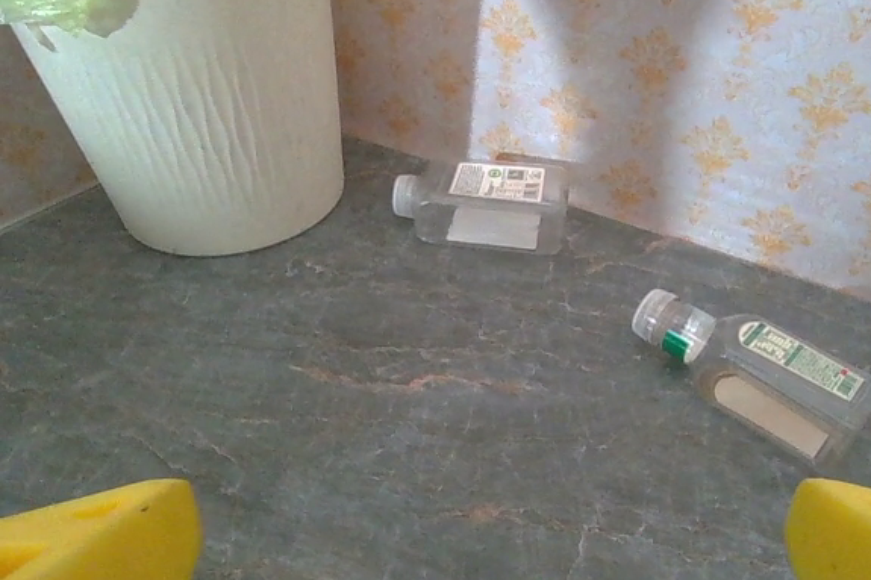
Distance, please: fingertips to the bottle near (799, 396). Report lengths in mm. Answer in JSON.
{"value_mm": 343}

What's the along-axis gap between the gripper tips and the green-and-white label near (765, 341)? Report lengths in mm. Answer in JSON.
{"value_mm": 268}

Looking at this frame, should the TCP go left to align with the green-and-white label near (765, 341)? Answer in JSON.
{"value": false}

